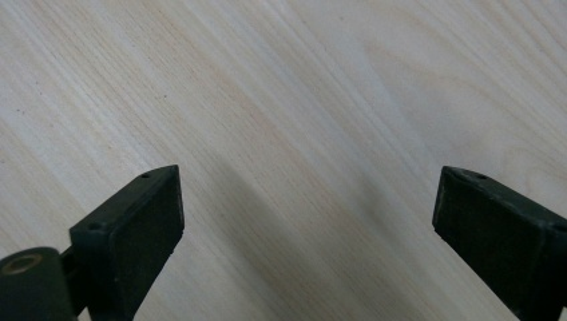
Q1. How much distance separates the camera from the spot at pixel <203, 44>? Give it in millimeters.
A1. 121 millimeters.

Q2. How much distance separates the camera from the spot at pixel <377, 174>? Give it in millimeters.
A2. 120 millimeters.

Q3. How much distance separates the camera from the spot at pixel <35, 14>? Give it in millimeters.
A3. 119 millimeters.

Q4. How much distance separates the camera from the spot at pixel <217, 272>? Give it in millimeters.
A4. 115 millimeters.

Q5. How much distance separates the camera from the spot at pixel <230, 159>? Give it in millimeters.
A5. 118 millimeters.

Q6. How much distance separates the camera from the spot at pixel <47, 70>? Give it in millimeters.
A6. 118 millimeters.

